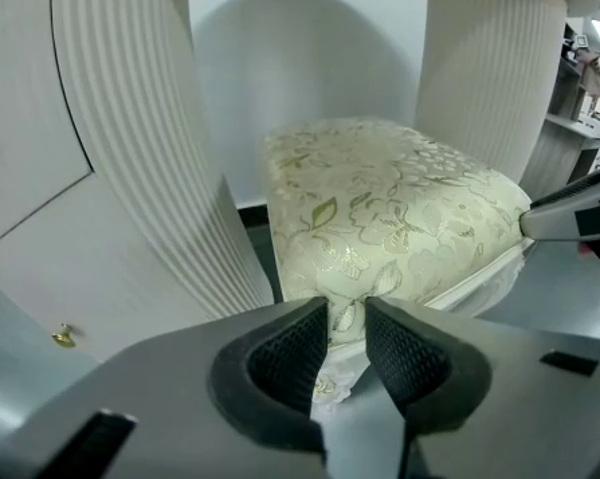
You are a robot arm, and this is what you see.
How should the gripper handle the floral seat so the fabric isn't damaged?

Grip gently, without snagging the fabric

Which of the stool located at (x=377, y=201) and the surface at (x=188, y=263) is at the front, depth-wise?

stool located at (x=377, y=201)

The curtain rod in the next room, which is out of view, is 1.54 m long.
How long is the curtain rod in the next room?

1.54 m

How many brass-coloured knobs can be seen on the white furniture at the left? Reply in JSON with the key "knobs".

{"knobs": 1}

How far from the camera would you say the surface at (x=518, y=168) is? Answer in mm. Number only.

234

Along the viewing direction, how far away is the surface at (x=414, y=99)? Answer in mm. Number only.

509

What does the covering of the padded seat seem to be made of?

It seems to be made of a woven, brocade-like fabric.

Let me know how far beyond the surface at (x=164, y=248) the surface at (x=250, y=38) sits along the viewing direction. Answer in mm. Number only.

163

